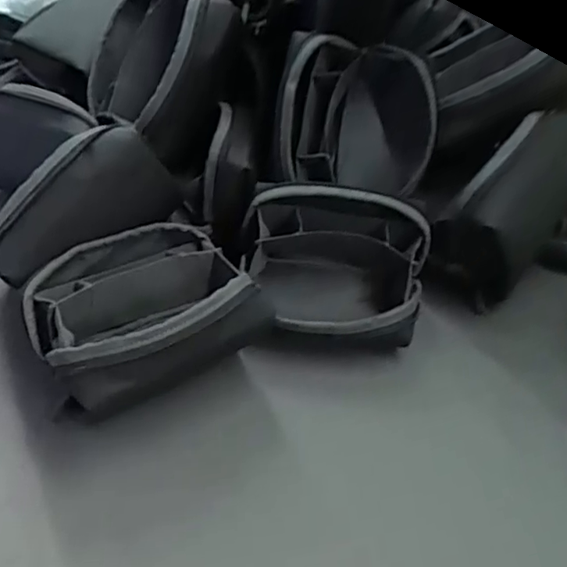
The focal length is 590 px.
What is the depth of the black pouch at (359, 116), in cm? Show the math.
Edge pixels: (342, 37), (342, 186)
True size ≈ 13.9 cm
Size in pixels = 186 − 37 = 149 px
Distance = focal length × true size ÷ size in pixels = 590 × 13.9 ÷ 149 = 55.0 cm
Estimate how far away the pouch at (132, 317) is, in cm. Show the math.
Edge pixels: (40, 359), (226, 257)
True size ≈ 16.7 cm
Size in pixels = √((226 − 40)² + (359 − 257)²) = 212 px
Distance = focal length × true size ÷ size in pixels = 590 × 16.7 ÷ 212 = 46.5 cm
